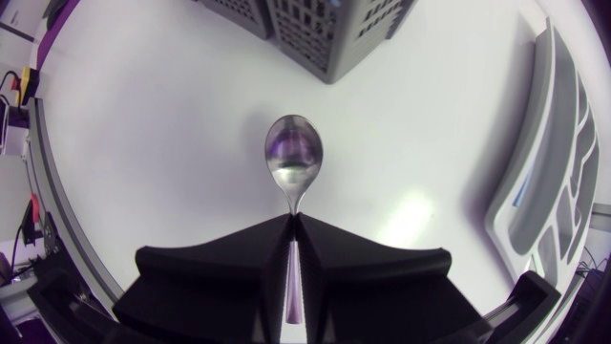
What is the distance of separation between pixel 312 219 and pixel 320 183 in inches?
2.19

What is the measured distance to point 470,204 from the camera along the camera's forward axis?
0.135m

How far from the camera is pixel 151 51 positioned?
0.156 metres

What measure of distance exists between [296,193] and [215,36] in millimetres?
146

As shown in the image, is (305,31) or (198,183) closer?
(305,31)

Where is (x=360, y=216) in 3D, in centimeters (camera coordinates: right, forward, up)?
(4.3, 14.1, -3.8)

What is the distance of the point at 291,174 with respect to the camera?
10.4cm

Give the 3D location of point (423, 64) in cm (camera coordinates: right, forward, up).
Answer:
(10.2, 14.1, 7.8)

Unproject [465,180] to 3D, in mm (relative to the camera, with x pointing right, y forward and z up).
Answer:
(136, 136, -15)

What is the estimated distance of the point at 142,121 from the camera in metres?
0.153

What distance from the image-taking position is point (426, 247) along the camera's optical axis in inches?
5.39

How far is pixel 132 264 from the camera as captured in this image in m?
0.151

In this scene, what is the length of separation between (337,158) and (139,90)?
0.603ft

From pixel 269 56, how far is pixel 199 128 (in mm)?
75

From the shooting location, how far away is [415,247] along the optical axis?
137 millimetres

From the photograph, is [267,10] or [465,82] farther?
[465,82]

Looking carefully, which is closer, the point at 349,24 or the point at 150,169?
the point at 349,24

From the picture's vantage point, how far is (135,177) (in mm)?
152

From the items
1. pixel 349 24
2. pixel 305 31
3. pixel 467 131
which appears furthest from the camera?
pixel 467 131

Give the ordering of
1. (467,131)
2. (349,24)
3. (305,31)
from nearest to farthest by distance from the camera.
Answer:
(349,24) < (305,31) < (467,131)

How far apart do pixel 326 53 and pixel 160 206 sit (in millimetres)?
165

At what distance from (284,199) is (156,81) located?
151 mm

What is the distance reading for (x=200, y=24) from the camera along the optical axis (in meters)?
0.153
